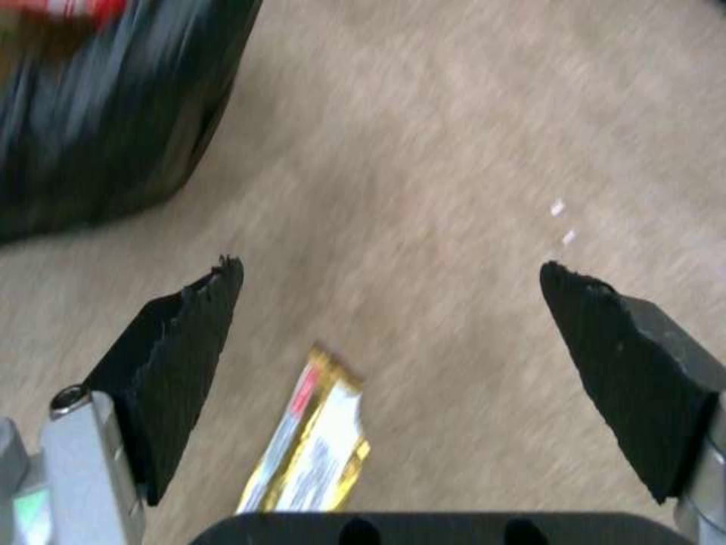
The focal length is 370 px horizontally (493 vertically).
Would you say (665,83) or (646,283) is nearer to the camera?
(646,283)

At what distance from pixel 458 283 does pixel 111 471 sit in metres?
0.341

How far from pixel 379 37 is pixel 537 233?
0.900 feet

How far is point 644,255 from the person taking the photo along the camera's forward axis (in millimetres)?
416

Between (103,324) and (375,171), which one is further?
(375,171)

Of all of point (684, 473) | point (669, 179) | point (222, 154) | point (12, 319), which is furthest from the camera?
point (669, 179)

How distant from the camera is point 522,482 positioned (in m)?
0.312

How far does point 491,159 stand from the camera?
0.436m

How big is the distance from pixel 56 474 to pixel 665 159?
24.47 inches

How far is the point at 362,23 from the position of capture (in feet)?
1.609

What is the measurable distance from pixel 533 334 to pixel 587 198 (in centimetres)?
16.4

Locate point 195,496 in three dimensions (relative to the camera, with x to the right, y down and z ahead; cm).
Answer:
(-12.8, 12.6, 27.8)

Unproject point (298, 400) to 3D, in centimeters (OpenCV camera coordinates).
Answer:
(-5.4, 7.8, 30.4)

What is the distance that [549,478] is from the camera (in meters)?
0.316

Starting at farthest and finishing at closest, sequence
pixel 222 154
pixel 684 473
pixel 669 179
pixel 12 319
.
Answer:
pixel 669 179
pixel 222 154
pixel 12 319
pixel 684 473

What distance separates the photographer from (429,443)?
1.031 ft

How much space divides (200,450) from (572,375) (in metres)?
0.335

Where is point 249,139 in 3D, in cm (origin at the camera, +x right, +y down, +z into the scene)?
(-12.5, -10.9, 40.1)

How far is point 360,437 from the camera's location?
0.306m

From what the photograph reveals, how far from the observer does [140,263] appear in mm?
334

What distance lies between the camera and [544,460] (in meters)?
0.321

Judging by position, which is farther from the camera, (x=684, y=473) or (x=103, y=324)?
(x=103, y=324)

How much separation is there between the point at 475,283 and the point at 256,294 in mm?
214
